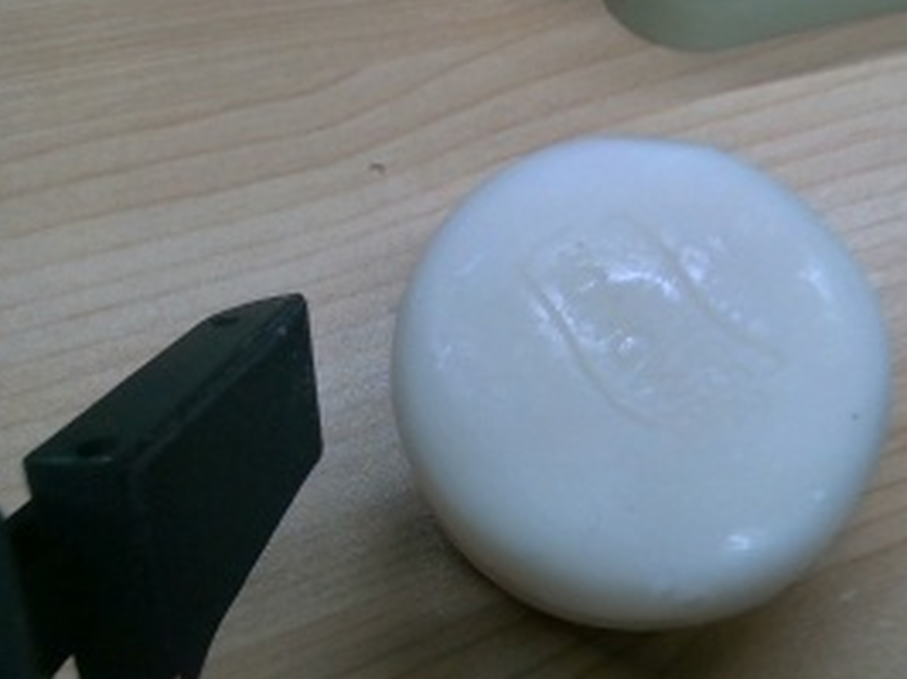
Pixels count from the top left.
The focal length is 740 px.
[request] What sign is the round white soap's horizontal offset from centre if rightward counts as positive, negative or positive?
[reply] positive
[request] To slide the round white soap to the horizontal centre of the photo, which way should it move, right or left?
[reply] left
